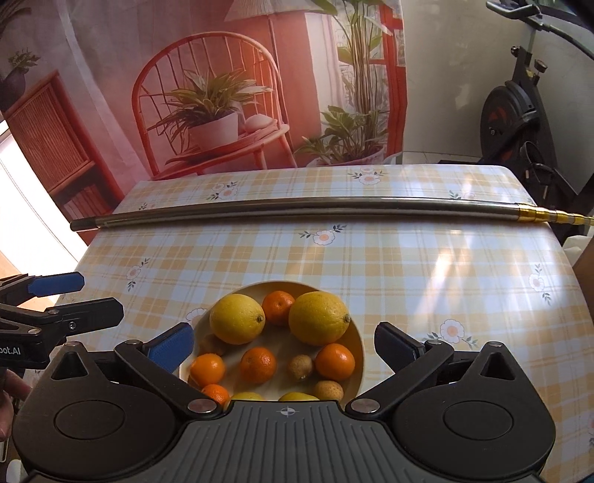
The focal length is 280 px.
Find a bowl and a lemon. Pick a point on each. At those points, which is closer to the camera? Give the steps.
Bowl: at (279, 341), depth ≈ 30.0 cm
Lemon: at (238, 319), depth ≈ 27.2 cm
Depths: 27.2 < 30.0
Closer: lemon
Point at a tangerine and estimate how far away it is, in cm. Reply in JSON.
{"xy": [258, 363], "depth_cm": 25.6}
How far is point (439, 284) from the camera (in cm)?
30.5
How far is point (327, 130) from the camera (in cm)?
83.2
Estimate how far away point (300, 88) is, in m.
0.697
